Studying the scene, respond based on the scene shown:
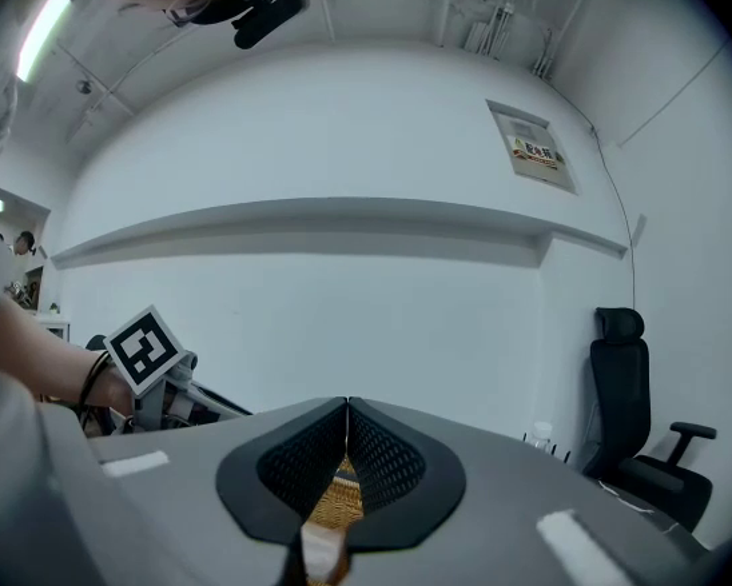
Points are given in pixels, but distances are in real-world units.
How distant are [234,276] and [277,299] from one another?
0.785ft

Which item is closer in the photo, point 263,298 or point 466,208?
point 466,208

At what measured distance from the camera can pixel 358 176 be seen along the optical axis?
0.66 m

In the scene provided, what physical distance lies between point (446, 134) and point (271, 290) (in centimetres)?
98.3

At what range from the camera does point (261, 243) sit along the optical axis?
0.80 m

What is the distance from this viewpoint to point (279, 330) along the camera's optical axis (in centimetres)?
74.4

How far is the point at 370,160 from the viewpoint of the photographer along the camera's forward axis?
0.67 metres

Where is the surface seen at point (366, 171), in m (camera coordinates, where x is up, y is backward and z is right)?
(0.437, -0.667, 0.008)

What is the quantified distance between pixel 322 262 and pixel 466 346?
662 millimetres

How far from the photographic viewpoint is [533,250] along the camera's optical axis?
2.628 feet

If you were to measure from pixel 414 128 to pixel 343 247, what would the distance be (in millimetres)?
588

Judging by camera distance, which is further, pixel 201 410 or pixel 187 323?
pixel 187 323

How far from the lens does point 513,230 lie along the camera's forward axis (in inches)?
30.73

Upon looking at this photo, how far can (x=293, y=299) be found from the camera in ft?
2.50

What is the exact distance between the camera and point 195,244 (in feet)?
2.62

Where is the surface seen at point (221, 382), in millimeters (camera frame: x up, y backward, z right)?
(-391, -703, -629)

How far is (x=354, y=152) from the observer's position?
680 mm

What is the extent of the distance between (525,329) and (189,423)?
1.06 metres

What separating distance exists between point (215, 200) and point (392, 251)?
75.5 centimetres

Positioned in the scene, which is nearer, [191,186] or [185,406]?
[185,406]

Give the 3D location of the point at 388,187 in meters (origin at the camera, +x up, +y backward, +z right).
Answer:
(0.365, -0.657, 0.080)
